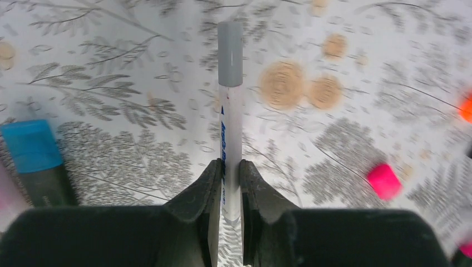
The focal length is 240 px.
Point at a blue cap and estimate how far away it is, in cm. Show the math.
Location: (28, 137)
Opposite edges: (22, 122), (41, 170)
Apparent size = sqrt((41 - 22)**2 + (170 - 122)**2) = 52 px
True size ~ 3.4 cm
Distance from the camera = focal length * true size / apparent size = 240 * 3.4 / 52 = 15.7 cm
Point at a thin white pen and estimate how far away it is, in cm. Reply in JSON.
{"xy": [230, 28], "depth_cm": 10.9}
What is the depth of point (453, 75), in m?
0.23
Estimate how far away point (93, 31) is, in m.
0.16
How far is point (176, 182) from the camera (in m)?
0.20
